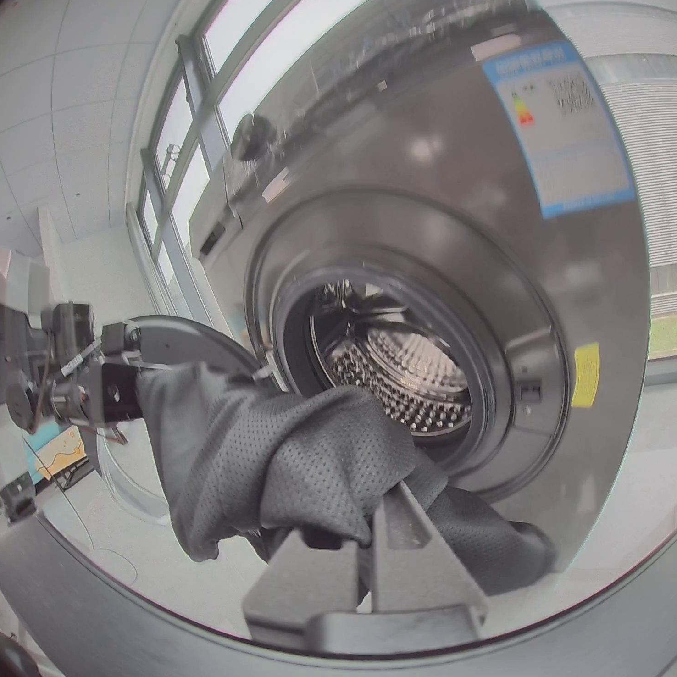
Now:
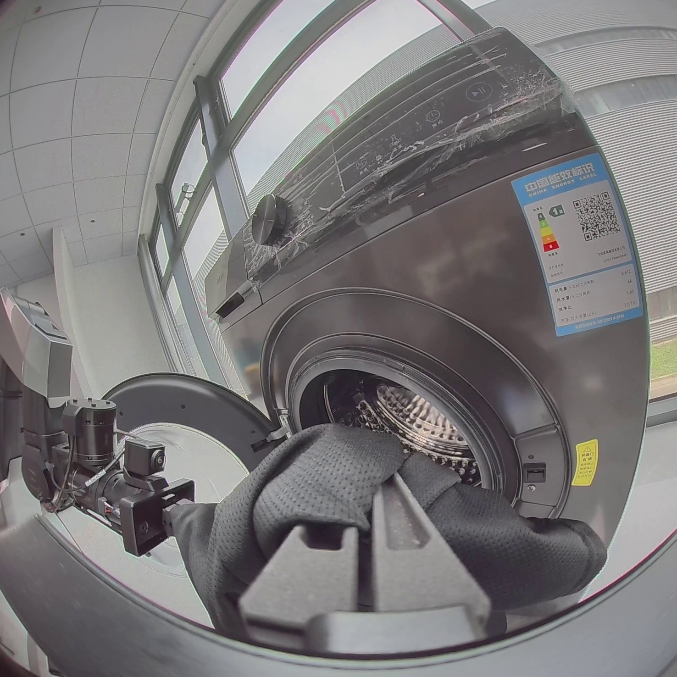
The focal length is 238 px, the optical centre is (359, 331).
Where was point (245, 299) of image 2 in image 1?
[226, 228]
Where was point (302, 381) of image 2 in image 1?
[285, 306]
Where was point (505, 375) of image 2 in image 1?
[492, 270]
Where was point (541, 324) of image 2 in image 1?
[526, 206]
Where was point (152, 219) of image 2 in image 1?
[139, 185]
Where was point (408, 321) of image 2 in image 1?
[386, 216]
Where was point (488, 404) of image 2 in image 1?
[475, 307]
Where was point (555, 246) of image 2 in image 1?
[531, 121]
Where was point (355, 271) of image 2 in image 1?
[331, 170]
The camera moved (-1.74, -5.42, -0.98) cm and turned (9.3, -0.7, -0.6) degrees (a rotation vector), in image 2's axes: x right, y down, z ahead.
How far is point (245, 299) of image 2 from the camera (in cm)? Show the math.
Match in image 1: (226, 228)
Lens distortion: too large to triangulate
Depth by eye ≈ 34.1 cm
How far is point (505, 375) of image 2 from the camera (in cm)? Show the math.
Match in image 1: (492, 270)
Lens distortion: too large to triangulate
Depth by eye ≈ 17.0 cm
